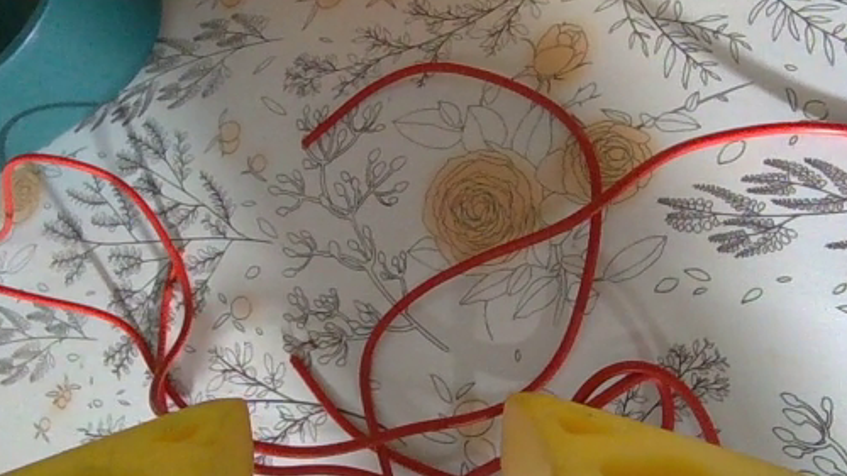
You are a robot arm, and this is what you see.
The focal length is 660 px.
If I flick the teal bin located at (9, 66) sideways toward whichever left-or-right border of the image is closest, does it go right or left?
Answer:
left
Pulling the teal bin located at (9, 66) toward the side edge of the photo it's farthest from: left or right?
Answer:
right
